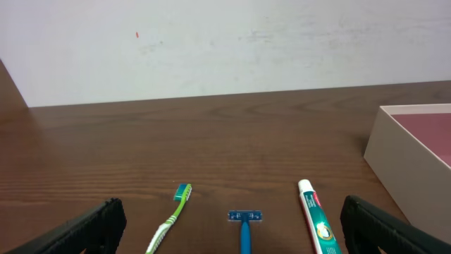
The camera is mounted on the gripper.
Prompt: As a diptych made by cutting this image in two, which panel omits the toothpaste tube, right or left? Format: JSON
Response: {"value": "left"}

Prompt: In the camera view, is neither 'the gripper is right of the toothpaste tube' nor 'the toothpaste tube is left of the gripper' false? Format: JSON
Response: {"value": "no"}

